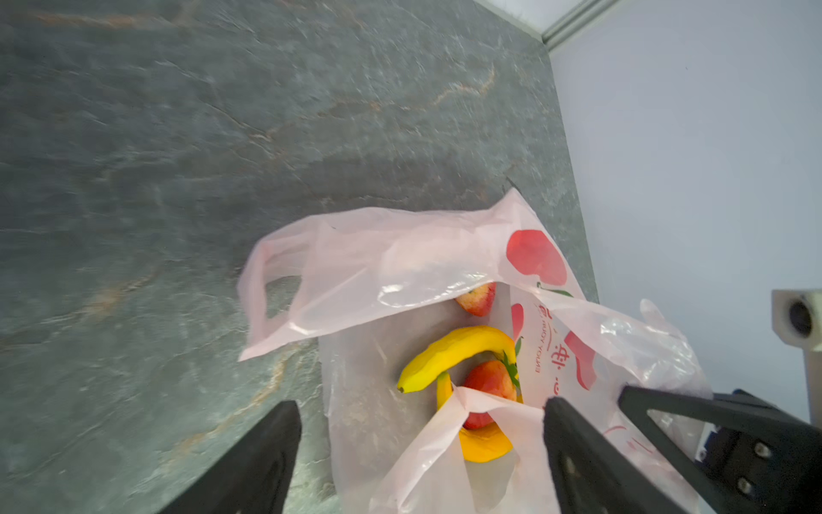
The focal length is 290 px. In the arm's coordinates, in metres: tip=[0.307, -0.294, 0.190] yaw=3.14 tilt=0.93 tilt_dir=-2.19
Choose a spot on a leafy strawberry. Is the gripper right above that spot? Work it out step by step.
Leafy strawberry: at (489, 382)
Where the gripper would land: (281, 366)
Offset right in the picture ≈ 0.212 m
Offset up in the picture ≈ -0.029 m
Picture right, in the arm's axes = (cos(yaw), sin(yaw)) = (cos(3.14), sin(3.14)) = (-1.000, 0.002)
Picture up, in the arm's axes = (-sin(yaw), cos(yaw)) = (-0.002, -1.000)
Move = offset right × picture right + offset up × picture up = 0.212 × (-1.000, 0.002) + (-0.029) × (-0.002, -1.000) = (-0.212, 0.029) m
Goal = tip + move = (0.307, -0.294) + (-0.212, 0.029) = (0.095, -0.265) m
Length of the move = √((-0.212)² + 0.029²) = 0.214 m
Lined up (within 0.02 m)? 0.214 ≥ 0.02, so no
